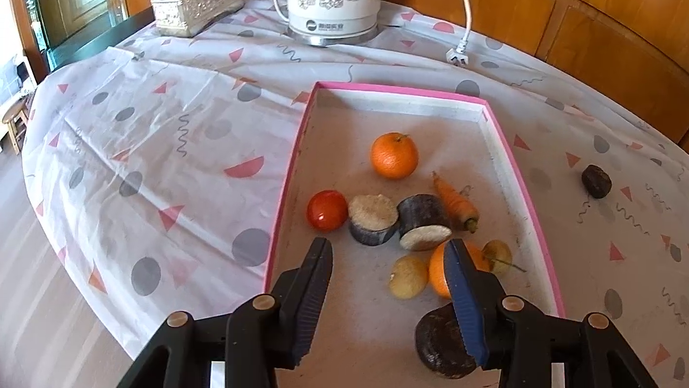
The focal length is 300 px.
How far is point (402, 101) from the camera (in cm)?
31.3
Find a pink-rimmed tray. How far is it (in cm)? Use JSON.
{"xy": [363, 386], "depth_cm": 14.3}
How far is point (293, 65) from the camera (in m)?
0.35
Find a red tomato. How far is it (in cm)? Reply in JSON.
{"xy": [328, 208], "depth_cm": 20.1}
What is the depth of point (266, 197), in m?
0.23
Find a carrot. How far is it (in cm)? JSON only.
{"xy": [460, 208], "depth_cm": 22.1}
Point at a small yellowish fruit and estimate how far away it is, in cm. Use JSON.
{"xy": [409, 276], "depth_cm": 17.5}
